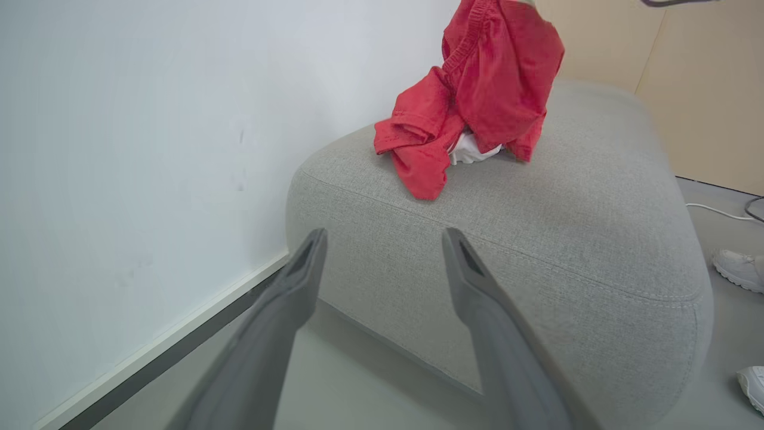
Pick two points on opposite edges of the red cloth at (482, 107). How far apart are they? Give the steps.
True size ≈ 16.4 cm
Edge pixels: (430, 71), (534, 144)
Size in the image = √((534 − 430)² + (144 − 71)²) = 127 px
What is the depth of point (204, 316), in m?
0.512
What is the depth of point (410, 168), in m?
0.349
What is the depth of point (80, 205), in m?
0.332
